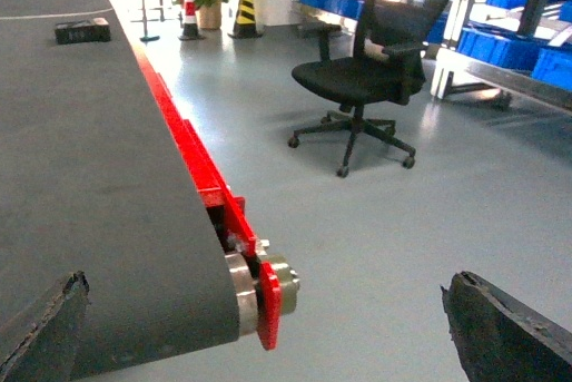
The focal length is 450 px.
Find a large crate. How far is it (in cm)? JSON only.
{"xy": [553, 68], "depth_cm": 226.8}
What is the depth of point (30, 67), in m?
1.002
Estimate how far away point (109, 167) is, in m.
0.609
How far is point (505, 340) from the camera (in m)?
0.081
